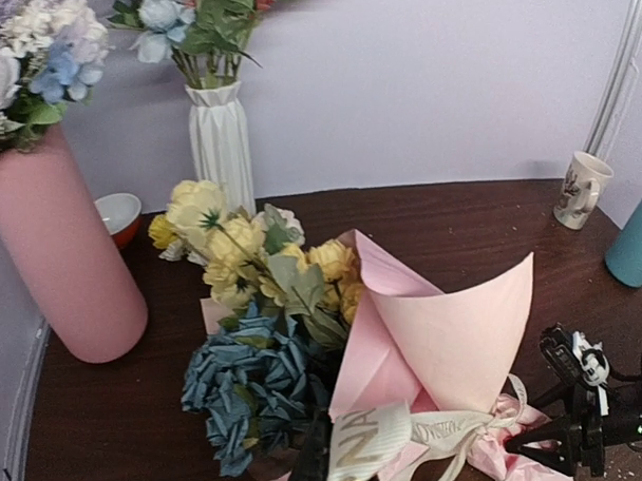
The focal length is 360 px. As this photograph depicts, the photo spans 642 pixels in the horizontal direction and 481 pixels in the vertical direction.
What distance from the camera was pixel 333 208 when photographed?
23.93 inches

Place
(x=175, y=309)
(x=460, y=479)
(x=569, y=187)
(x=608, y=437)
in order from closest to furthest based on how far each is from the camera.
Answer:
(x=608, y=437) < (x=460, y=479) < (x=175, y=309) < (x=569, y=187)

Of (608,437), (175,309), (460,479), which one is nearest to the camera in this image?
(608,437)

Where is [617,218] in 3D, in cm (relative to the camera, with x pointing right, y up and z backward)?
(73.9, 6.1, -67.3)

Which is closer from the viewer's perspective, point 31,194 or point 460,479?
point 31,194

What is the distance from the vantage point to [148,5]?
0.922 feet

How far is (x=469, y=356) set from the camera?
0.222 meters

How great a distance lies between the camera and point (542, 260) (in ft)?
1.722

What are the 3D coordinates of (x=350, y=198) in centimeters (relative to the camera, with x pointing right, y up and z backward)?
(5.2, 7.5, -63.0)

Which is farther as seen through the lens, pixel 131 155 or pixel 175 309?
pixel 131 155

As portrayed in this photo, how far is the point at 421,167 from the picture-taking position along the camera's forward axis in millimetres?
664

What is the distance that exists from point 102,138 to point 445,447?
621mm

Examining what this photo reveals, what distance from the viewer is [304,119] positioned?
557 millimetres

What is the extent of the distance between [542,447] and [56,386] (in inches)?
21.34

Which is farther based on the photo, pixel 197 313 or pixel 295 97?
pixel 295 97

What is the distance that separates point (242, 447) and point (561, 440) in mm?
275

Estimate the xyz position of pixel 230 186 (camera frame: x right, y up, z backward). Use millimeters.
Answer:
(-119, 72, -456)

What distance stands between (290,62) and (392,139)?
0.753ft

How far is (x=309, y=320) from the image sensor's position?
0.297 m

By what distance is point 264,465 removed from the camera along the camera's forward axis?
291 millimetres

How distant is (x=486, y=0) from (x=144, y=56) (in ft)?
1.749

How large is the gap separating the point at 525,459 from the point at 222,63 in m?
0.525

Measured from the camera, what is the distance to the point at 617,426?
7.84 inches
